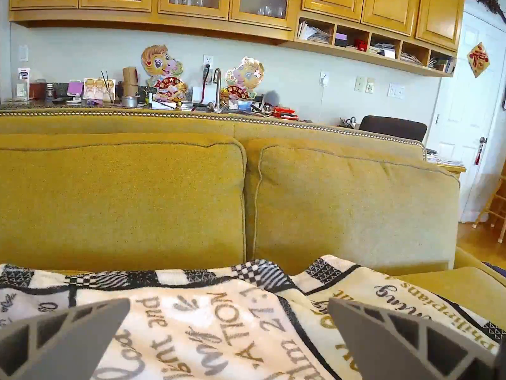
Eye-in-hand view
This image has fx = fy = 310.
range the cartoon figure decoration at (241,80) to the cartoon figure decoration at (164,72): 21.7 in
